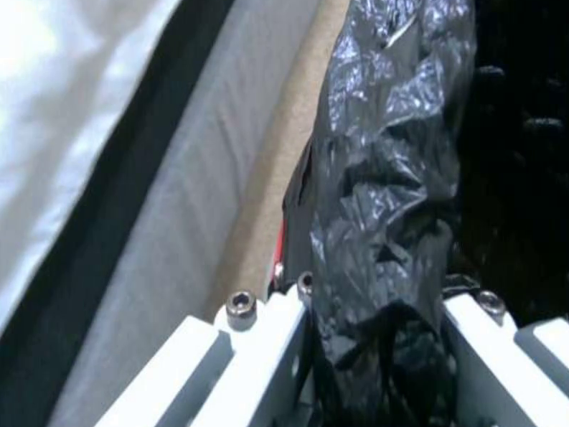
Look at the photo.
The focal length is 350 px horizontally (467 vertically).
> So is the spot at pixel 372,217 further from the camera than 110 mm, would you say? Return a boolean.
false
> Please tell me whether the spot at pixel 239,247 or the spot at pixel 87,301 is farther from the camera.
the spot at pixel 239,247
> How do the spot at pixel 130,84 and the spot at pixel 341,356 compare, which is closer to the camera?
the spot at pixel 341,356
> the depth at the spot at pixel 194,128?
approx. 398 mm
